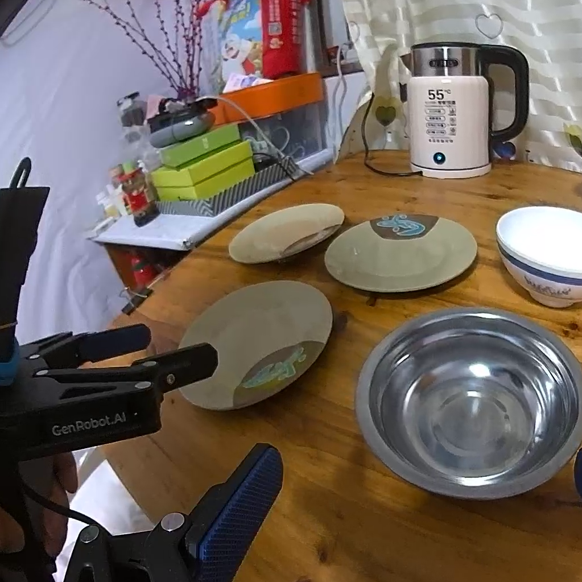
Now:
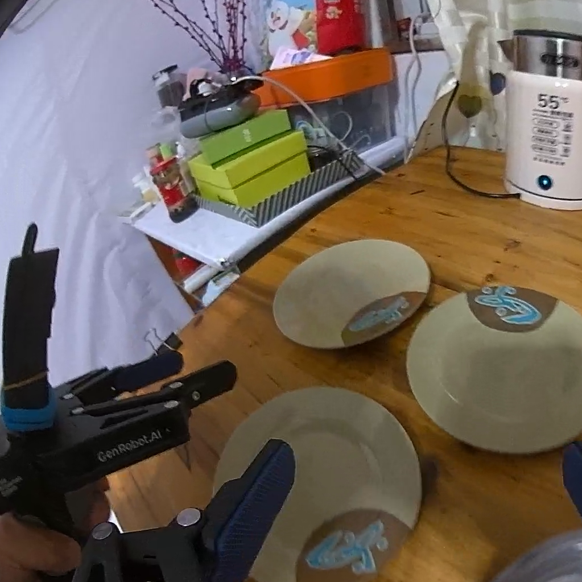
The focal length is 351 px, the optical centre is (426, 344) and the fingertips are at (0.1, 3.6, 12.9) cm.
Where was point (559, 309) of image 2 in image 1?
[439, 222]
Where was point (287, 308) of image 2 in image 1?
[239, 247]
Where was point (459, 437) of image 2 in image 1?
[364, 288]
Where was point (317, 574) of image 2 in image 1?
[252, 389]
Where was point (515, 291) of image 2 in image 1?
[407, 216]
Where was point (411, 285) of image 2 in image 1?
[330, 223]
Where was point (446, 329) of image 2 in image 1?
[354, 240]
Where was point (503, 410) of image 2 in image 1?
[396, 276]
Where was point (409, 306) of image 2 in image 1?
[328, 232]
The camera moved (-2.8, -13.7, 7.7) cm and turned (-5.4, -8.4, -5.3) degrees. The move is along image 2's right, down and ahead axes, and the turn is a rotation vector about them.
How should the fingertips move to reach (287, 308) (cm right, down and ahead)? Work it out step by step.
In image 1: (239, 247)
Lens distortion: too large to triangulate
Depth ≈ 31.2 cm
Right of the camera ≈ -13.2 cm
Down from the camera ≈ -3.4 cm
From the fingertips = (right, down, depth) − fingertips = (-13.2, -3.4, 31.2) − (0.1, 3.6, 12.9) = (-13.3, -7.0, 18.3) cm
Is that point where the fingertips would close? no
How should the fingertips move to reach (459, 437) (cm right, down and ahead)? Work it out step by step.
In image 1: (364, 288)
Lens distortion: small
Without the rotation = (364, 288) rotated by (5.4, 8.4, 5.3) degrees = (422, 251)
Parallax in y = 251 − 437 = -186 px
Pixels from centre = 251 − 344 = -93 px
Depth = (focal length × move down − pixels from centre × move ahead) / parallax = (351 × (-13.7) − (-93) × 7.7) / (-186) = (-4808.7 − (-716.1)) / (-186) = -4092.6 / (-186) = 22.0 cm
Right of the camera ≈ 2.1 cm
Down from the camera ≈ 6.0 cm
From the fingertips = (right, down, depth) − fingertips = (2.1, 6.0, 22.0) − (0.1, 3.6, 12.9) = (2.0, 2.4, 9.1) cm
Is that point where the fingertips would close? no
